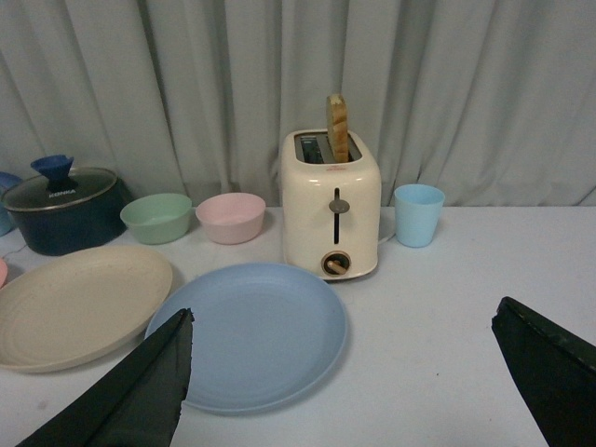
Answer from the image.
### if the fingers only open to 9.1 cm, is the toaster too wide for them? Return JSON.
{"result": true}

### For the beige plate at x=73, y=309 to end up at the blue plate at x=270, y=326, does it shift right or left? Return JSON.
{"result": "right"}

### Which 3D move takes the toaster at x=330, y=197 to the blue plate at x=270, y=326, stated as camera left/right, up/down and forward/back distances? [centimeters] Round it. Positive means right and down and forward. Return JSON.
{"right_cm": -7, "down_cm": 15, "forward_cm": 0}

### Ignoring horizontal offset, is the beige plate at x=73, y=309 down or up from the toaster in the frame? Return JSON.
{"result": "down"}

